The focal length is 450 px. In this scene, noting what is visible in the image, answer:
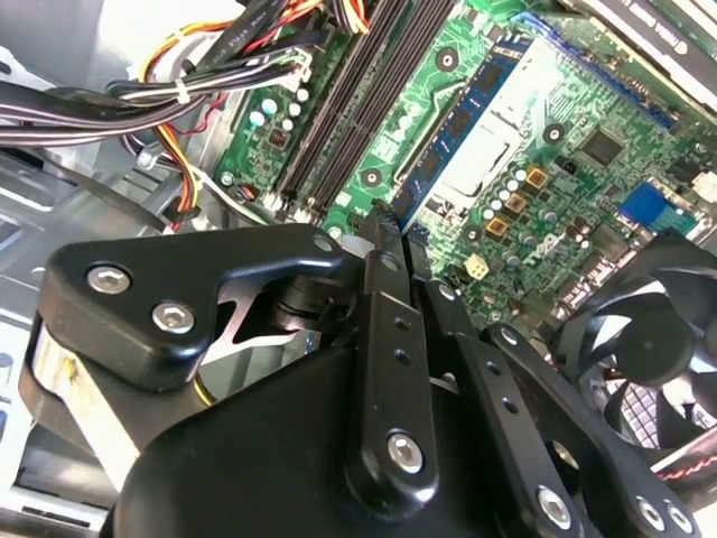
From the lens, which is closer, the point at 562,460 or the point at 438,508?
the point at 438,508

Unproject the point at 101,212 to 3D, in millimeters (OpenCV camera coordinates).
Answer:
(-109, -23, 189)

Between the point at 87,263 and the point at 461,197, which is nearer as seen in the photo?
the point at 87,263

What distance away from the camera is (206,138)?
0.253 meters

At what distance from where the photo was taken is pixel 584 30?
0.566 ft

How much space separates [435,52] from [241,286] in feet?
0.610

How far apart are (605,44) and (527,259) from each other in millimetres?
148

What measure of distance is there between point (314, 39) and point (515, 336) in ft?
0.479

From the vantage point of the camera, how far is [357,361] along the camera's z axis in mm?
83

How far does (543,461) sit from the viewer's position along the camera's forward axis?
0.238 feet

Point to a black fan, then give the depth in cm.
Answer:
[650,349], 20.5 cm

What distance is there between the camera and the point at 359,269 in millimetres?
119

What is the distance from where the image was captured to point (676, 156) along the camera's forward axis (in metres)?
0.254

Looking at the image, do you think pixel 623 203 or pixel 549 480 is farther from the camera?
pixel 623 203

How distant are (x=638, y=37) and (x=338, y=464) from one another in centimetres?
17.9

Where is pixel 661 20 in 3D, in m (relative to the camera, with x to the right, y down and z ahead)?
(0.109, -0.088, 0.157)

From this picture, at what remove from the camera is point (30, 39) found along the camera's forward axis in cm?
23.4

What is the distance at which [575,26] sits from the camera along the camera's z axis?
0.176 meters
